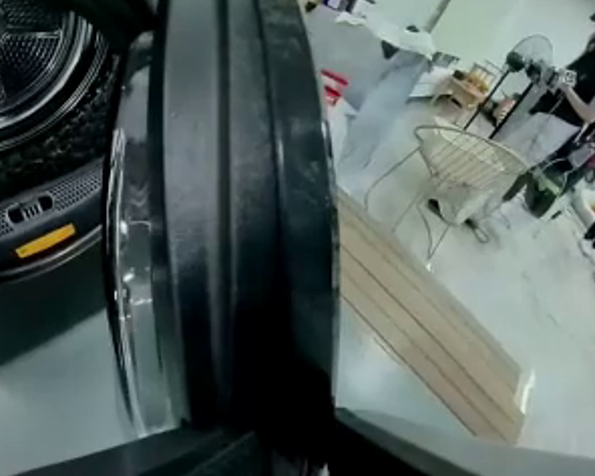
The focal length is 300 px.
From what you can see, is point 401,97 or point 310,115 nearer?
point 310,115

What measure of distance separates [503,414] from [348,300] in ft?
2.569

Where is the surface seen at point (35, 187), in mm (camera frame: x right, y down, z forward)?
(-422, -90, 402)

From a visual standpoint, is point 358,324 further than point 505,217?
No

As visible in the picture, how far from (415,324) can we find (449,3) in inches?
131.00

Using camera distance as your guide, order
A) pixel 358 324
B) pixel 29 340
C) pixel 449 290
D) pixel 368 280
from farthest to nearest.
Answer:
pixel 449 290, pixel 368 280, pixel 358 324, pixel 29 340

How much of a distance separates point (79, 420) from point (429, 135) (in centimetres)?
159.3

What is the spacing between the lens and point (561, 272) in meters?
2.289

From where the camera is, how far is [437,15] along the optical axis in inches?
104.38

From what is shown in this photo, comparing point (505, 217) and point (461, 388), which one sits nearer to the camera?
point (461, 388)

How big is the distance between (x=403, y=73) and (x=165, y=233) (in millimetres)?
1601

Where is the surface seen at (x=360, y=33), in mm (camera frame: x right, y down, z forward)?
(269, -890, 1184)

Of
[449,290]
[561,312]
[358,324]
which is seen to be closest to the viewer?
[358,324]

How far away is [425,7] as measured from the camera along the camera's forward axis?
7.927ft

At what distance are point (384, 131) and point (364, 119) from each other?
1.219 feet

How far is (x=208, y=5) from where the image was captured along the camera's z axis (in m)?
0.076

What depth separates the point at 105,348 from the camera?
0.587 metres

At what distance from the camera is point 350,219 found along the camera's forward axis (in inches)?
56.70

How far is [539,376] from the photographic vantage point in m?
1.371

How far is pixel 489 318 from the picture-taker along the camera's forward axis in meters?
1.524

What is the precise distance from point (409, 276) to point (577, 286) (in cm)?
236.4

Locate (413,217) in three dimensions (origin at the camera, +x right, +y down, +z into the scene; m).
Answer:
(0.725, -0.134, 1.846)

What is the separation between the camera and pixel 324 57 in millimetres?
1350
